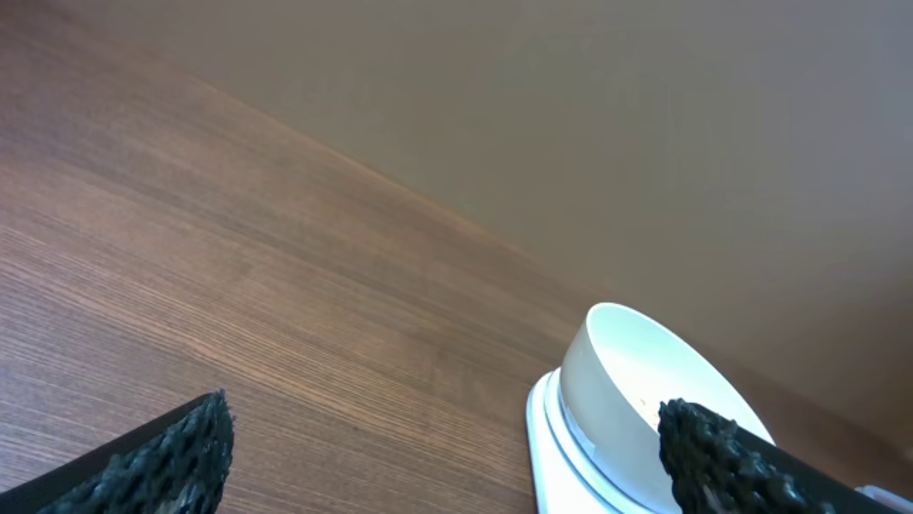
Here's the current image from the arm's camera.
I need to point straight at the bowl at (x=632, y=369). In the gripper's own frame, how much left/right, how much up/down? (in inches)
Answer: The alignment correction needed for the bowl at (x=632, y=369) in gripper coordinates is 6.0 inches to the right and 7.6 inches down.
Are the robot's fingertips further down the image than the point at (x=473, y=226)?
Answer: Yes.
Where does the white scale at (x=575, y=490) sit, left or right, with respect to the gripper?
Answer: Confirmed: right.
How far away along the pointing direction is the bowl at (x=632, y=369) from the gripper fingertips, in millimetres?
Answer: 249 millimetres forward.
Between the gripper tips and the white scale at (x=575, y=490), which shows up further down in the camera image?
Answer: In the camera image, the white scale at (x=575, y=490) appears further down.
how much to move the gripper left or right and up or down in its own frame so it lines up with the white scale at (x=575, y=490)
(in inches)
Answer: You'd move 3.1 inches to the right and 8.1 inches down.
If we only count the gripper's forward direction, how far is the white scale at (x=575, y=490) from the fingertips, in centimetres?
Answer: That'd be 13.9 centimetres.
